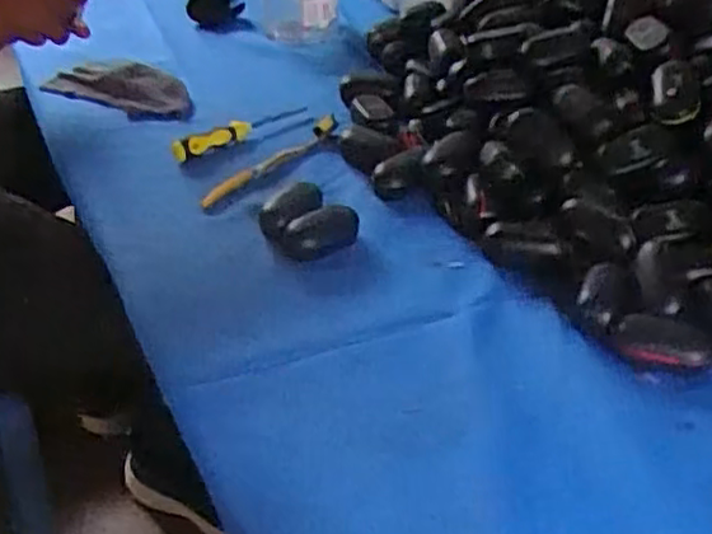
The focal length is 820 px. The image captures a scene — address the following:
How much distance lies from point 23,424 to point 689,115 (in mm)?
708

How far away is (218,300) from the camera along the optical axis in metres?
0.628

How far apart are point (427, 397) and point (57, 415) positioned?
848 millimetres

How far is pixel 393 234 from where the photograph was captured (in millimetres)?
704

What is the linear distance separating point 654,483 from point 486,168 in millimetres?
295

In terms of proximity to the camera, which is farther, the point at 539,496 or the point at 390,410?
the point at 390,410

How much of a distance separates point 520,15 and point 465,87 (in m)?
0.106

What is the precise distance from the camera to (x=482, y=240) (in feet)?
2.148

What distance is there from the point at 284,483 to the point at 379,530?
0.065 m

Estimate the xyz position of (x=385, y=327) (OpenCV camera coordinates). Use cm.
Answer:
(2.2, 4.5, 60.8)

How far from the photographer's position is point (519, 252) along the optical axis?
2.131 ft

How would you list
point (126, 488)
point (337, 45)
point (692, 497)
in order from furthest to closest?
point (126, 488)
point (337, 45)
point (692, 497)

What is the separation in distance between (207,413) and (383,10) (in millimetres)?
719

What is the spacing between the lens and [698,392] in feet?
1.793

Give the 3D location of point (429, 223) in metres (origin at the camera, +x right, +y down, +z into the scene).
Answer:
(0.063, -0.038, 0.713)

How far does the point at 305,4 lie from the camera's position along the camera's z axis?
1016mm

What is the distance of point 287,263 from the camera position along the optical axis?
667 millimetres

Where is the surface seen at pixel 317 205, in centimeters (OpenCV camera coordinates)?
(-3.3, -5.3, 70.0)

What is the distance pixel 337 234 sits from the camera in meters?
0.675

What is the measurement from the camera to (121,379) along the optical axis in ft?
3.494

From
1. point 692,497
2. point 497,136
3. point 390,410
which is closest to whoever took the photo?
point 692,497

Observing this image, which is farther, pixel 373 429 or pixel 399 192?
pixel 399 192

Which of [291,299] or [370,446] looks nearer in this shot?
[370,446]
